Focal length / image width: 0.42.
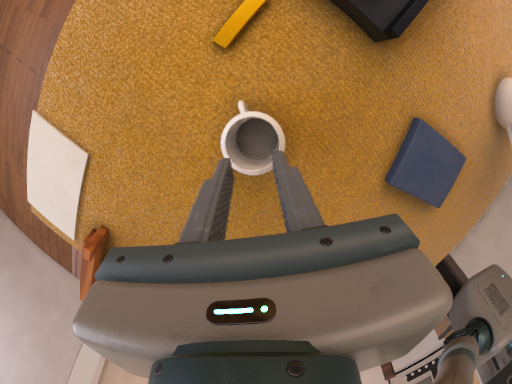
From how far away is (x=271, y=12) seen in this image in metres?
0.226

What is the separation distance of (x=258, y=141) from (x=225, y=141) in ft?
0.278

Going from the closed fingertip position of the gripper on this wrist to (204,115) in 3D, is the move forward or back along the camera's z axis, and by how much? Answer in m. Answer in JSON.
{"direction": "forward", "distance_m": 0.091}

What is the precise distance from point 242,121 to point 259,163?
0.062 m

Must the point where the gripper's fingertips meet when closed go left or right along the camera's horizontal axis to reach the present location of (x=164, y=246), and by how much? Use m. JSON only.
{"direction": "left", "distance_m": 0.034}

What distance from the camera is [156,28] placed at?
0.229 meters

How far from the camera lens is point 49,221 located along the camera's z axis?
0.397 meters

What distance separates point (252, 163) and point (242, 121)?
0.059m

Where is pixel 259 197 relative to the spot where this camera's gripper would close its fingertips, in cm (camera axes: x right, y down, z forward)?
(0.9, 3.4, 15.7)

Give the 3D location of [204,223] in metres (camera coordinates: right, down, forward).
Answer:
(-0.027, 0.017, 0.111)

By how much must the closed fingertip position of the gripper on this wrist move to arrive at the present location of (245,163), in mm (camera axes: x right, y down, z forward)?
(-10, -12, 77)

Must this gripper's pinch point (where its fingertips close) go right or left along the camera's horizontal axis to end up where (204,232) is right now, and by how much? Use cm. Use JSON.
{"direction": "left", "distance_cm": 2.2}

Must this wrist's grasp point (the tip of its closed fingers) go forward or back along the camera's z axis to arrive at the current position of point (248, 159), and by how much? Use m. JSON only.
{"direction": "forward", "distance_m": 0.101}

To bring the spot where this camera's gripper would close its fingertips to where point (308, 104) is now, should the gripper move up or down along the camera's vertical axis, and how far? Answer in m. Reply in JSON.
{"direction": "up", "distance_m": 0.102}

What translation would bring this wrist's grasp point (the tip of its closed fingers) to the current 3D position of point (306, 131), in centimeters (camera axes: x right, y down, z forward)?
(7.9, -6.6, 10.4)

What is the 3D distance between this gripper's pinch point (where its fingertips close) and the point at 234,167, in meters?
0.048

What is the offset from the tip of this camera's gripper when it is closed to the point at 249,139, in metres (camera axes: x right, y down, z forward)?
(-0.006, -0.052, 0.105)

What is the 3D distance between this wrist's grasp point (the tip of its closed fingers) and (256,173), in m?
0.044

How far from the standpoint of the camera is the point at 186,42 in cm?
24.4

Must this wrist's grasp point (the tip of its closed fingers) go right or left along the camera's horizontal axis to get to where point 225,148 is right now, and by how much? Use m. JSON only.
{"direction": "left", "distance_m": 0.031}
